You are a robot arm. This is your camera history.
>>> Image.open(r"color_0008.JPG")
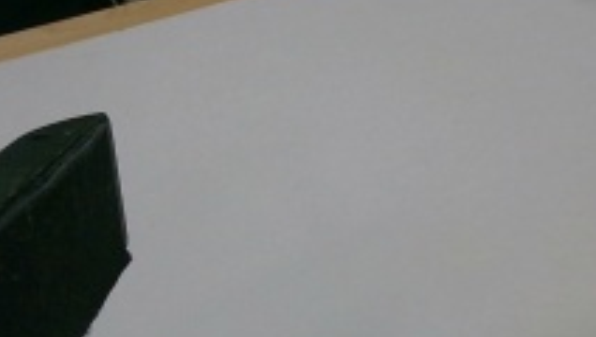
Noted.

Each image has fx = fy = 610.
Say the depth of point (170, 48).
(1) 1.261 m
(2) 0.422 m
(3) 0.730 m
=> 2
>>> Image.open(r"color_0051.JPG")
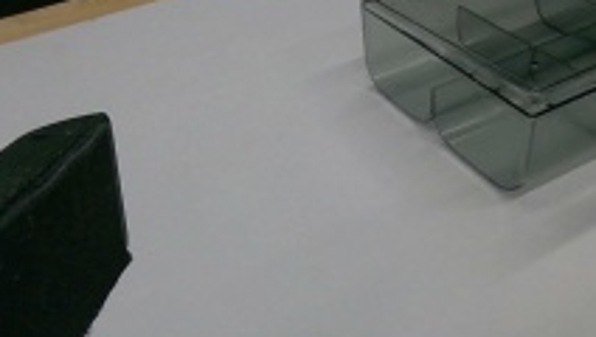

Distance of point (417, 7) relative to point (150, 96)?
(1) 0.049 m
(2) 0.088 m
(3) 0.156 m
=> 3
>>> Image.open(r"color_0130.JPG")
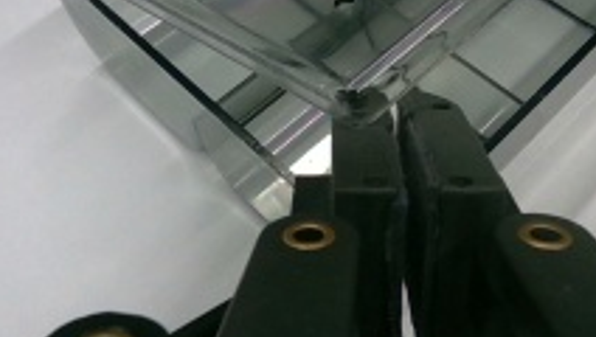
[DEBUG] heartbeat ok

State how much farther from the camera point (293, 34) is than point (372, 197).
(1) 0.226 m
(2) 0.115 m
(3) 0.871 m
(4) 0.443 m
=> 2
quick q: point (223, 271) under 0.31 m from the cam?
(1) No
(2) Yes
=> 2
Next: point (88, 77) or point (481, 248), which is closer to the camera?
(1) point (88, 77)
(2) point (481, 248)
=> 2
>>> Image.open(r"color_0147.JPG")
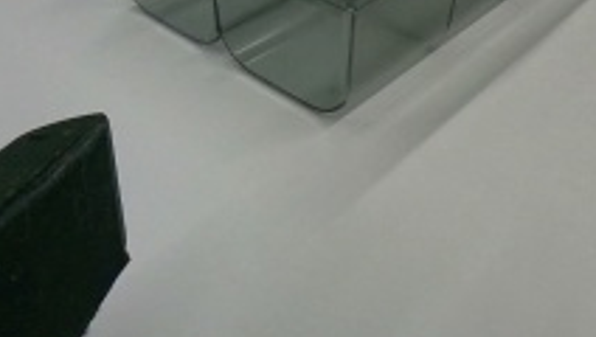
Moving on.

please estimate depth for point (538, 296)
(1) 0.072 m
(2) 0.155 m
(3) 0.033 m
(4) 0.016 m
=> 2
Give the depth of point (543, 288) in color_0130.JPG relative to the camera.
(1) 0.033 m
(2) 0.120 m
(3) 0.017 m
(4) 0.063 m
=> 4
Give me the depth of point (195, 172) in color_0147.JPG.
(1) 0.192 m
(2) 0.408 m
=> 1
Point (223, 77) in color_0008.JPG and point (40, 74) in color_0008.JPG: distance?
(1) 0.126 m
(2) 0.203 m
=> 1
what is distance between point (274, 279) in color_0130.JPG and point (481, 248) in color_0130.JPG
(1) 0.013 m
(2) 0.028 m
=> 2
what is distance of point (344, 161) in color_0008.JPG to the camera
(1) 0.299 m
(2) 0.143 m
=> 1
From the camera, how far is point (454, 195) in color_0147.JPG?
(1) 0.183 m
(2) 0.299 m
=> 1
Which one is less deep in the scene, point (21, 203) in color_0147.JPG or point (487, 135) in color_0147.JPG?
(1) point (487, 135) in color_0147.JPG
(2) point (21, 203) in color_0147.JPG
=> 2
